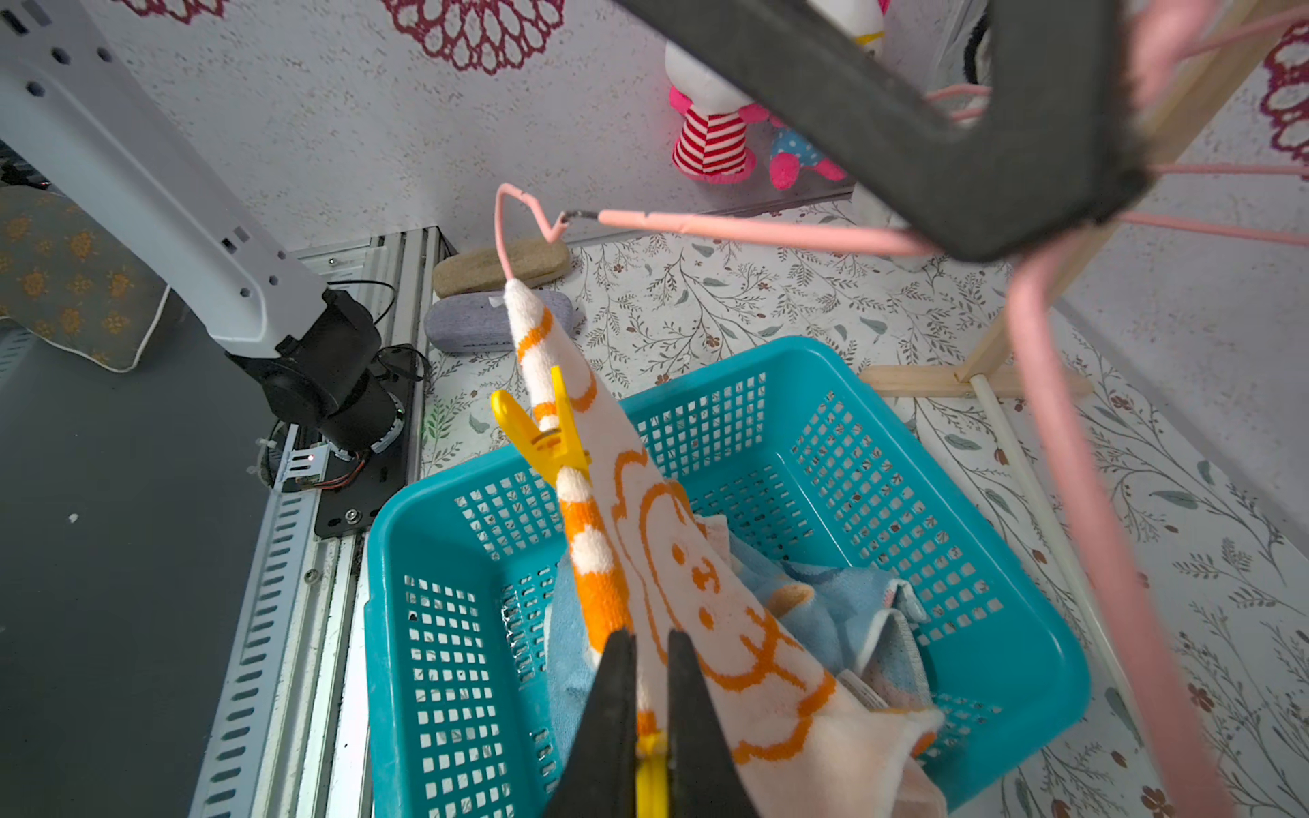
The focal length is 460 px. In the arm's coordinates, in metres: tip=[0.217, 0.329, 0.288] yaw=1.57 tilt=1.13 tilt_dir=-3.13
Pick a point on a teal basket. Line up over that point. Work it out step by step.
Teal basket: pixel (784, 444)
Spot straight below the gripper: (662, 749)
Offset right in the image ≈ 0.112 m
Offset up in the image ≈ 0.211 m
Image right, in the arm's axes = (cos(yaw), sin(yaw)) = (cos(1.57), sin(1.57)) = (0.001, 1.000)
Image up, in the arm's axes = (-sin(yaw), cos(yaw)) = (-1.000, 0.001)
Move = offset right × image right + offset up × image up = 0.112 × (0.001, 1.000) + 0.211 × (-1.000, 0.001) = (-0.211, 0.112) m
Goal = tip + move = (0.217, 0.329) + (-0.211, 0.112) = (0.006, 0.441) m
Length of the move = √((-0.211)² + 0.112²) = 0.239 m
Lined up before moving (within 0.02 m)? 0.239 ≥ 0.02, so no
